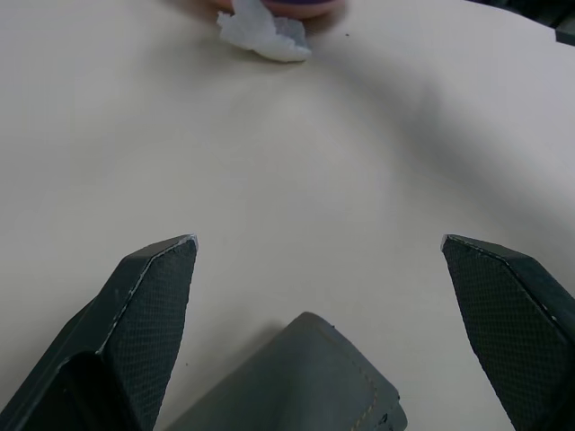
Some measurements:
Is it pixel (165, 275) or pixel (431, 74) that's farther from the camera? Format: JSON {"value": "pixel (431, 74)"}
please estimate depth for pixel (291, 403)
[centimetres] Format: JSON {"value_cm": 12.9}
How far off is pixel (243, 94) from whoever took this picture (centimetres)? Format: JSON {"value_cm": 28.5}
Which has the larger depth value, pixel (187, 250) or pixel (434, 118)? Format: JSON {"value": "pixel (434, 118)"}
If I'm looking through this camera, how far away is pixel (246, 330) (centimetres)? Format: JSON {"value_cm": 16.6}
